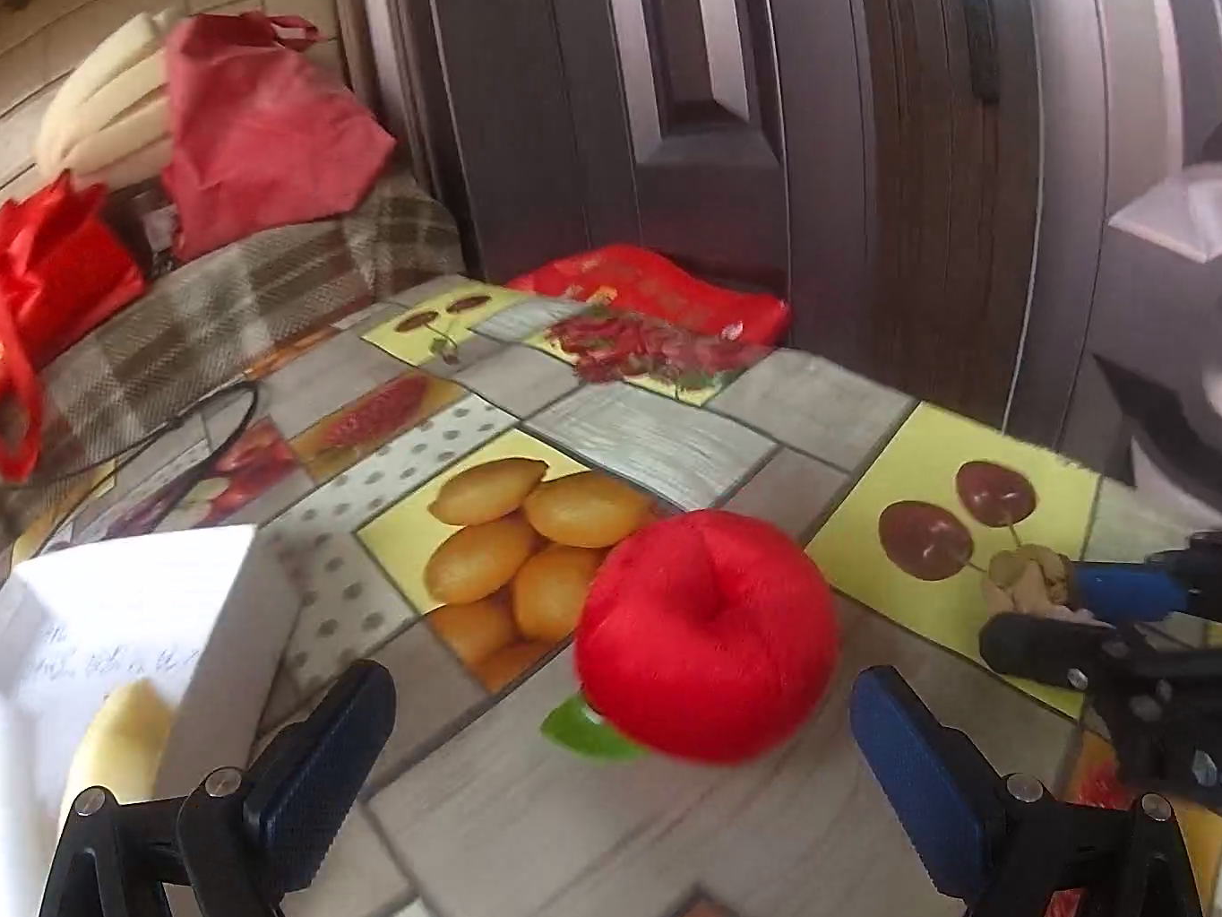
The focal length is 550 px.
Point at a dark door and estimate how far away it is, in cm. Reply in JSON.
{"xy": [808, 114], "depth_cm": 38.5}
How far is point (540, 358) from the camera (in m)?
0.32
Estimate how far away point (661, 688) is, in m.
0.11
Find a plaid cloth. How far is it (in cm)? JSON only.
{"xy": [270, 284], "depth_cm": 46.7}
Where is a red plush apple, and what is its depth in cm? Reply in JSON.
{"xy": [706, 634], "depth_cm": 11.5}
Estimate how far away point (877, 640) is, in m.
0.15
